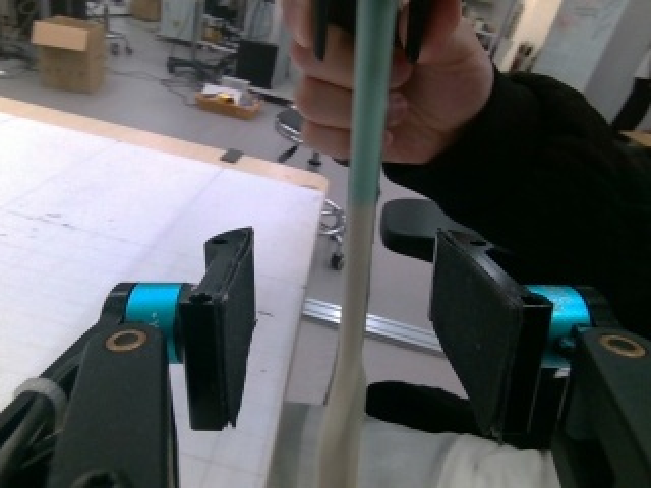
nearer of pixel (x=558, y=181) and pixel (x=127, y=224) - pixel (x=558, y=181)
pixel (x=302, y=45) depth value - 16.4 cm
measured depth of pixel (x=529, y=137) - 24.0 cm
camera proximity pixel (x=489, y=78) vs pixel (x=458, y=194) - pixel (x=489, y=78)
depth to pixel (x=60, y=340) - 24.0 cm
